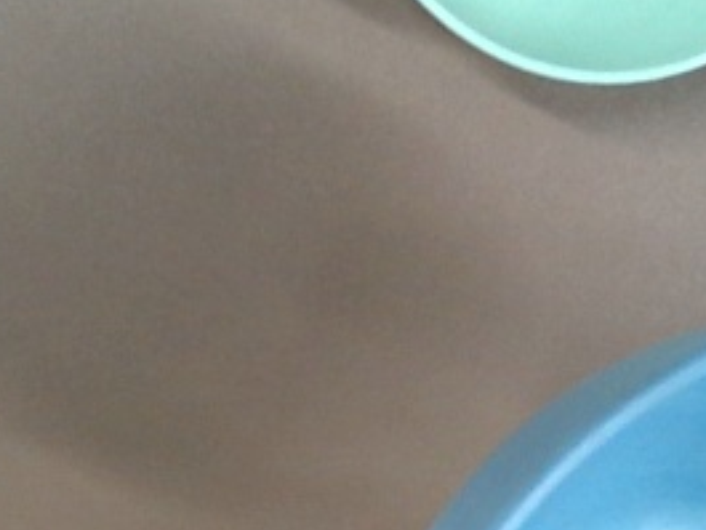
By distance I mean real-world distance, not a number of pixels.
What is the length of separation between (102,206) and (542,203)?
0.433ft

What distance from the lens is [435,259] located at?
32.1 cm

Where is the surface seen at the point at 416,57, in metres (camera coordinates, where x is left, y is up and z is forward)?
(-0.019, 0.060, 0.310)

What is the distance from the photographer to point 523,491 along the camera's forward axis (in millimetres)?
119

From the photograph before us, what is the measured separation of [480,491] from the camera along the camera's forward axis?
0.133 meters

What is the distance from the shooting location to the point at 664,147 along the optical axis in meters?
0.315

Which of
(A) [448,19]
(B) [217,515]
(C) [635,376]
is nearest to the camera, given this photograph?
(C) [635,376]

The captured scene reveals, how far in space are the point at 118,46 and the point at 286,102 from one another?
4.9 centimetres

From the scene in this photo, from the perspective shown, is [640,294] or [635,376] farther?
[640,294]

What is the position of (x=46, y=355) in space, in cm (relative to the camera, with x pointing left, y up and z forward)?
(9.3, -2.8, 32.5)

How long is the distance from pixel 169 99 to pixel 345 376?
98mm

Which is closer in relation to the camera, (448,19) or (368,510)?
(448,19)

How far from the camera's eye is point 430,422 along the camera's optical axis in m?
0.330

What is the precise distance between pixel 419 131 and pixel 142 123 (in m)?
0.081

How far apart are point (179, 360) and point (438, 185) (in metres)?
0.097

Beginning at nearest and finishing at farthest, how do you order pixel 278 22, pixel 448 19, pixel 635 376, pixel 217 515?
pixel 635 376, pixel 448 19, pixel 278 22, pixel 217 515

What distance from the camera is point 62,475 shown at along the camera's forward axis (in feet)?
1.089

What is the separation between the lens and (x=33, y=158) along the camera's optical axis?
31.4 centimetres

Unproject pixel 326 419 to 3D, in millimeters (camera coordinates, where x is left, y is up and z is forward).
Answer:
(8, -50, 330)

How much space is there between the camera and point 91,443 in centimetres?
33.0

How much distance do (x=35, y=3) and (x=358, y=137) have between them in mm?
97

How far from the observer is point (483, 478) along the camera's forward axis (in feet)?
0.450
